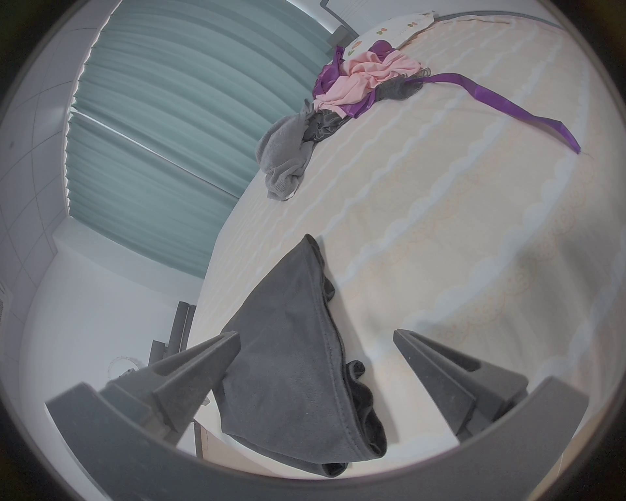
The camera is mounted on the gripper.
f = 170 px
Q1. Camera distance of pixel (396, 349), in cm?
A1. The distance from the camera to pixel (396, 349) is 10.2 centimeters.

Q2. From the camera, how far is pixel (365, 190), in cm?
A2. Relative to the camera, pixel (365, 190) sits at a depth of 19.2 centimeters.

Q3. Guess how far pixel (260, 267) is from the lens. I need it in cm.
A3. In this image, the depth of pixel (260, 267) is roughly 34.3 centimeters.

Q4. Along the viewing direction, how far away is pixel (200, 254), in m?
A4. Measured from the camera, pixel (200, 254) is 2.061 meters away.

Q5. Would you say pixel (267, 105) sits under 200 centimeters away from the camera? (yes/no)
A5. Yes.

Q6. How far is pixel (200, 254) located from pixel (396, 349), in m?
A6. The vector from pixel (200, 254) to pixel (396, 349) has a length of 2.535 meters.

